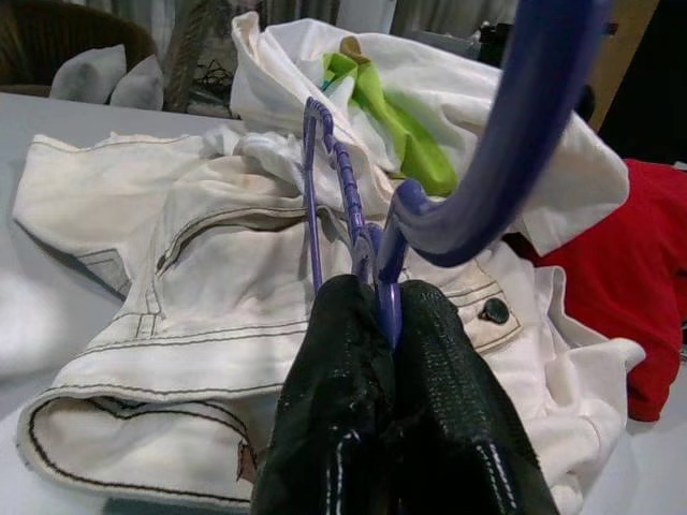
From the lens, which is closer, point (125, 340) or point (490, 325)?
point (125, 340)

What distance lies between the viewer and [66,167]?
1.368 ft

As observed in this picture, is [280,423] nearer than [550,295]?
Yes

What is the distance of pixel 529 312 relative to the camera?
29.6 centimetres

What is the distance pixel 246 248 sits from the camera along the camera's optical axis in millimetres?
220

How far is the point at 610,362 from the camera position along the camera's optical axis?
26.5cm

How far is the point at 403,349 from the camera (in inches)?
2.81

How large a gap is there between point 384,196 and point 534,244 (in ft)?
0.55

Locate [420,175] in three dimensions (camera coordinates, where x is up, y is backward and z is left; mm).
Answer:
(58, -319, -54)

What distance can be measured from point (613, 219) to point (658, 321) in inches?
3.31

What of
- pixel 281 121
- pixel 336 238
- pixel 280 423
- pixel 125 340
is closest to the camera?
pixel 280 423

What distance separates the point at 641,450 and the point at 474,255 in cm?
26.5

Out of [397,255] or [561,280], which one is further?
[561,280]

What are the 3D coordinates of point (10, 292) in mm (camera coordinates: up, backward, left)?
(-24, -269, 211)

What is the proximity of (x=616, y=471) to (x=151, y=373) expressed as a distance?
23.8cm

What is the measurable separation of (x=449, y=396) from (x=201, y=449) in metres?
0.13

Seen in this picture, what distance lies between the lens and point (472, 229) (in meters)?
0.06

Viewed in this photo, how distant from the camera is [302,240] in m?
0.23

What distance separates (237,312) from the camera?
0.21 metres

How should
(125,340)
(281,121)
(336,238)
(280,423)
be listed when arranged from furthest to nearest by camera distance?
(281,121), (336,238), (125,340), (280,423)

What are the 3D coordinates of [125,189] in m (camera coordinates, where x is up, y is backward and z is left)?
(0.058, -0.388, 0.201)

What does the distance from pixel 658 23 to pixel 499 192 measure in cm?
110.0

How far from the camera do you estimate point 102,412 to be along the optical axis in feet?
0.53
